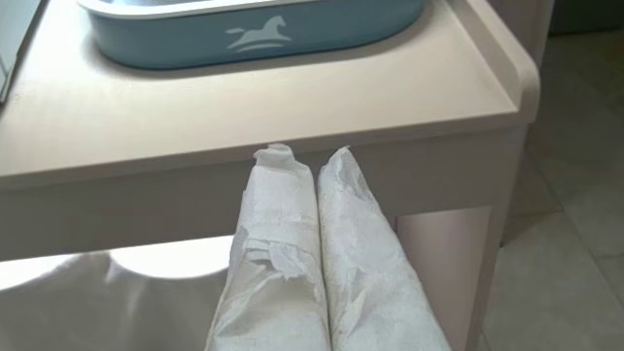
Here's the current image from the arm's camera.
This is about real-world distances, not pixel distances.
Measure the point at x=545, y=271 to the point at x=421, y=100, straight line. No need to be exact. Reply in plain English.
Measured point to point, the point at x=545, y=271 and the point at x=421, y=100 are 110 cm apart.
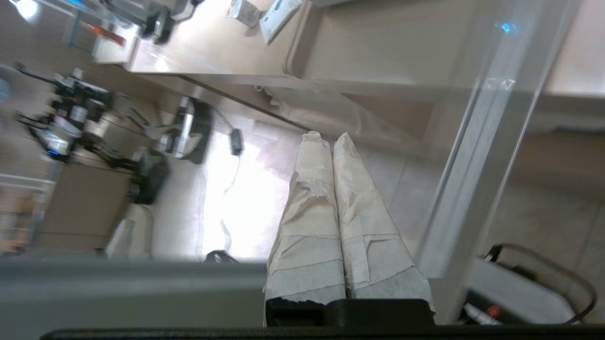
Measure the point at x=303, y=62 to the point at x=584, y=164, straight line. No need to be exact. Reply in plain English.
Measured point to point, the point at x=303, y=62 and the point at x=584, y=164 are 62 cm apart.
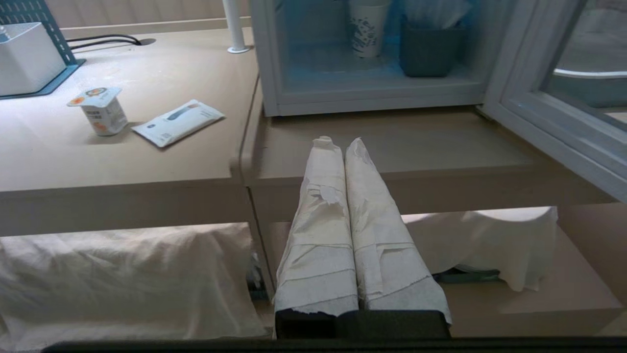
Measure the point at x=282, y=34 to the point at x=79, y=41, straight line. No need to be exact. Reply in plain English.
Measured point to point, the point at x=282, y=34 and the point at x=79, y=41 are 75 cm apart.
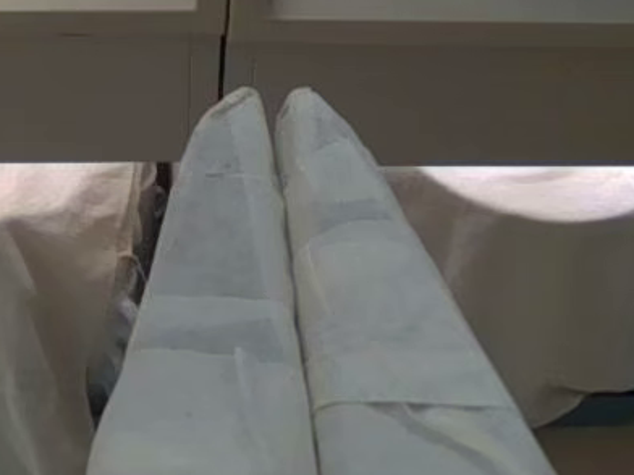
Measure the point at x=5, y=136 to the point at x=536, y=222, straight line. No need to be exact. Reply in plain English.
Measured point to point, the point at x=5, y=136 and the point at x=536, y=222 are 42 cm apart.
